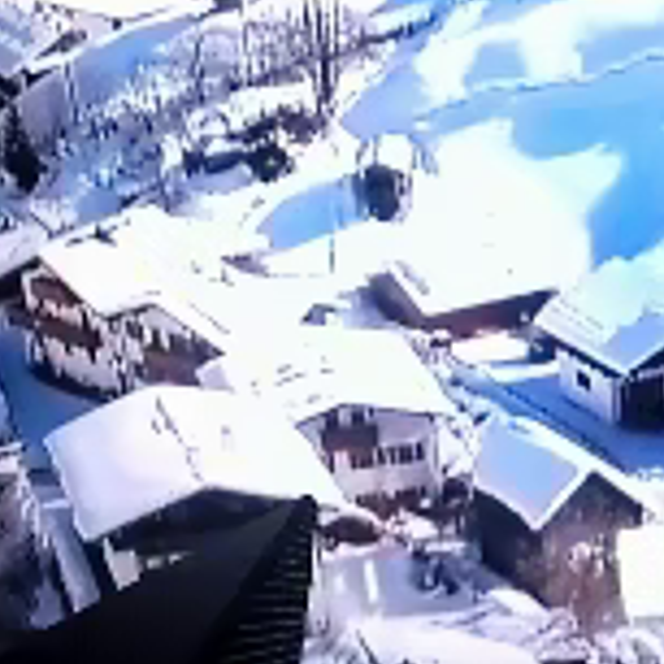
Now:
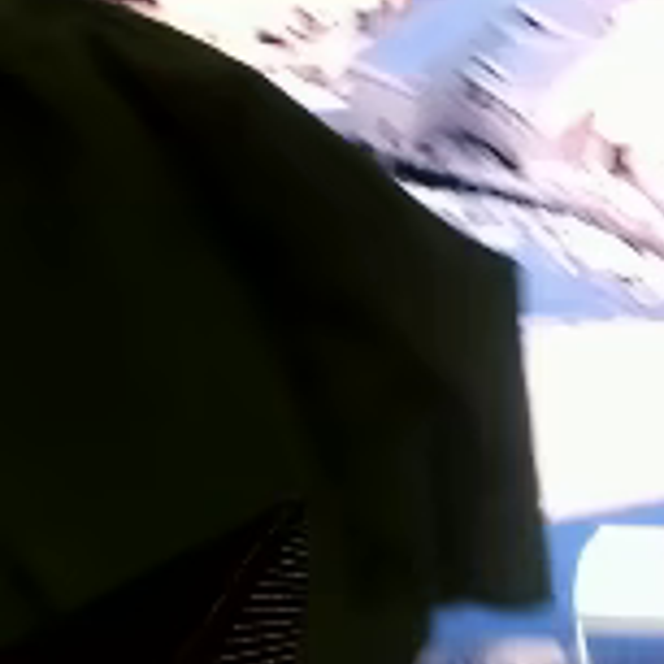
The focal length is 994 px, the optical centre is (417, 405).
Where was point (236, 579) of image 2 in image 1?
on the gripper
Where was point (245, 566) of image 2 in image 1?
on the gripper
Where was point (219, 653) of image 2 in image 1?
on the gripper
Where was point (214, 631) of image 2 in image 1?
on the gripper
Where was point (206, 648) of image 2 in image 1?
on the gripper
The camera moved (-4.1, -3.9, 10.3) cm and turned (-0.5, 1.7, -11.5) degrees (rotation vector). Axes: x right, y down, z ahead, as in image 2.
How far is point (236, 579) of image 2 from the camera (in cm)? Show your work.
Match in image 1: it moves with the camera, so can't triangulate
Depth ≈ 14.7 cm
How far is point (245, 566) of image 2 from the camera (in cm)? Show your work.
Match in image 1: it moves with the camera, so can't triangulate
Depth ≈ 15.1 cm
